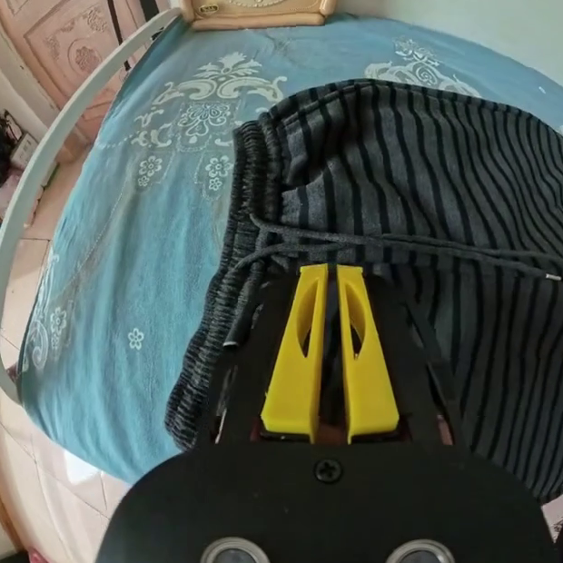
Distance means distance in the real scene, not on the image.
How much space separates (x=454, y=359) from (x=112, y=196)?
561 mm

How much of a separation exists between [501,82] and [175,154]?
0.802m

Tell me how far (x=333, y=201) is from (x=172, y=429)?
1.041 feet

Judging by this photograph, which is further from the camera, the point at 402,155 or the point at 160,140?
the point at 160,140

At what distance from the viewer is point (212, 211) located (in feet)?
1.152

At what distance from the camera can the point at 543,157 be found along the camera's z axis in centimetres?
28.5

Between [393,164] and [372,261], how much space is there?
6.11 inches

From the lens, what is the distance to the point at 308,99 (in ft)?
0.995

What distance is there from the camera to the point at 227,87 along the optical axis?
425mm

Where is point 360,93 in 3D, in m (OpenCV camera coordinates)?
(0.106, -0.277, 0.302)

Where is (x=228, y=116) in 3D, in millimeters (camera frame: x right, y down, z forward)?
(-105, -291, 400)

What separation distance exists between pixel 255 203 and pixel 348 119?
0.177 metres

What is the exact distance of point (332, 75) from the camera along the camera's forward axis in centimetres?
40.6

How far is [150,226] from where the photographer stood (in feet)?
1.170

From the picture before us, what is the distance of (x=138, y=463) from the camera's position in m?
0.271

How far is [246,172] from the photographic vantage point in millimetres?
300

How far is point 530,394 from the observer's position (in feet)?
0.670

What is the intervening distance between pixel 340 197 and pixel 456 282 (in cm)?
17.7

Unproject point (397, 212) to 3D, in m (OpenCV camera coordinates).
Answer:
(0.138, -0.085, 0.280)

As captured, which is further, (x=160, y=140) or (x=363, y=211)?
(x=160, y=140)
